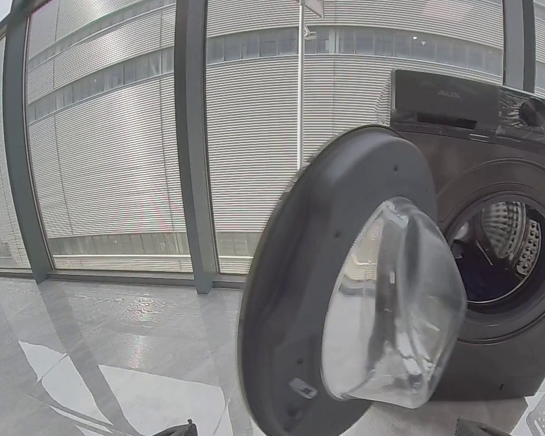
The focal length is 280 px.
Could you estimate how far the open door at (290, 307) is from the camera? 212 mm
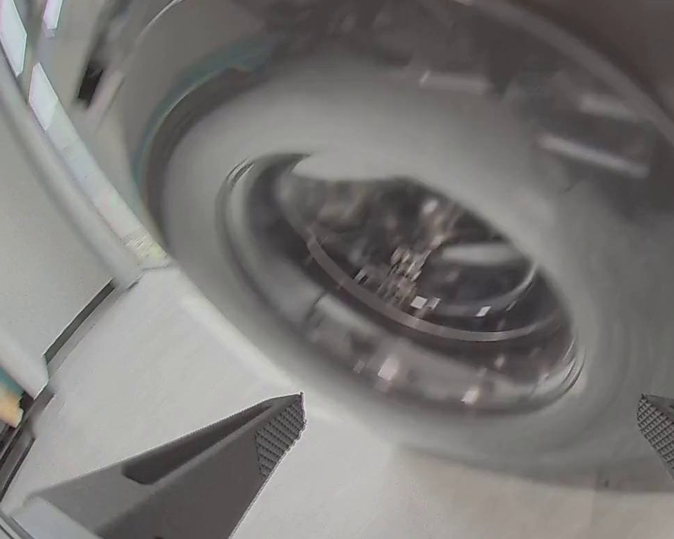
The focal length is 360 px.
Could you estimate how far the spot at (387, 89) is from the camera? 148 mm
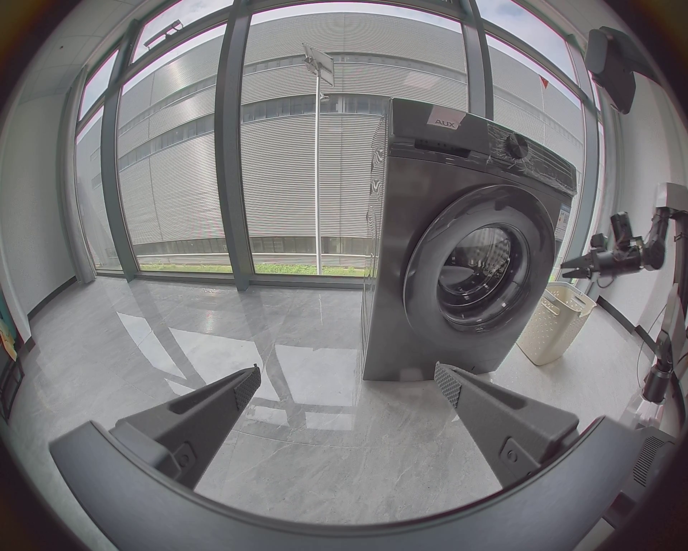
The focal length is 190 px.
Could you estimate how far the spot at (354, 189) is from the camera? 1047 mm
